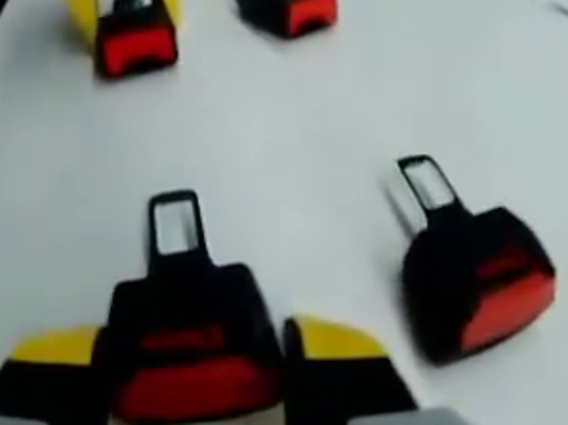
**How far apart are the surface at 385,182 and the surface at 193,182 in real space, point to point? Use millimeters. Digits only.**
90

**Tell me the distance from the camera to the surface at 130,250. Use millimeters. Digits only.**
155

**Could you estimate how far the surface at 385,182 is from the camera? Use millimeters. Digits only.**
187

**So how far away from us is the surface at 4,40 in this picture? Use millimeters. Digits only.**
274

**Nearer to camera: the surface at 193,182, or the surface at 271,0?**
surface at 193,182

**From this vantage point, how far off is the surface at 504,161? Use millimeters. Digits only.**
199

